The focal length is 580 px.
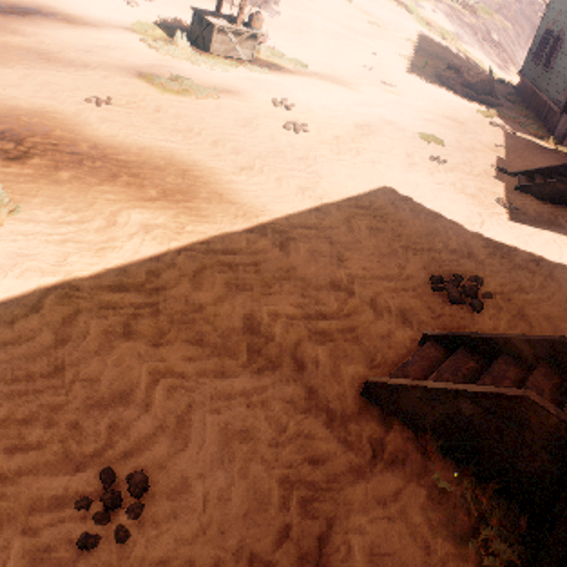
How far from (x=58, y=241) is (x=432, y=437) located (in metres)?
4.08

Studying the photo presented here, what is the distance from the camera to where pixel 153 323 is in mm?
5596

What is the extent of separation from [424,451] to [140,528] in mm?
2255

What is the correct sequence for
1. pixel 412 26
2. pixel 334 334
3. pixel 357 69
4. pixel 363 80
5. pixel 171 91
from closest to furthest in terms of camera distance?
pixel 334 334, pixel 171 91, pixel 363 80, pixel 357 69, pixel 412 26

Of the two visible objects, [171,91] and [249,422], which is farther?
[171,91]

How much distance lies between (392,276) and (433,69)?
1859 centimetres

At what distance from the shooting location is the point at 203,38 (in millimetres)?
14946

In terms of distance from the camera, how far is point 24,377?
15.8 feet

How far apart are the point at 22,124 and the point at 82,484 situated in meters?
5.86

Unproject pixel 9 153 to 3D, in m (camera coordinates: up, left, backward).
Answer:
(1.64, 3.21, -7.62)

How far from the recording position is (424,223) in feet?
29.5

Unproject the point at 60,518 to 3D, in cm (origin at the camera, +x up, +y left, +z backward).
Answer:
(-133, 124, -398)

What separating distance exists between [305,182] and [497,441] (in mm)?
5547

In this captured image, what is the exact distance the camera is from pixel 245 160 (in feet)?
30.5

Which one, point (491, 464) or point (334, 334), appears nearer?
point (491, 464)

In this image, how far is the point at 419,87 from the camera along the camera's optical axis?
19528 millimetres

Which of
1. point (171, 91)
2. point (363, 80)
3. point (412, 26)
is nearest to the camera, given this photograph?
point (171, 91)

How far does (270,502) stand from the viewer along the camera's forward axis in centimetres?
433

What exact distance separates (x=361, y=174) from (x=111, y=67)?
5.20 meters

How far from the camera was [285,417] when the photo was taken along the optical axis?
196 inches

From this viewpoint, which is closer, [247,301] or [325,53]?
[247,301]

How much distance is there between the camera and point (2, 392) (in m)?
4.65

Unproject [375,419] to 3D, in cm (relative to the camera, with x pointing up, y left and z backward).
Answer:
(-115, -84, -521)
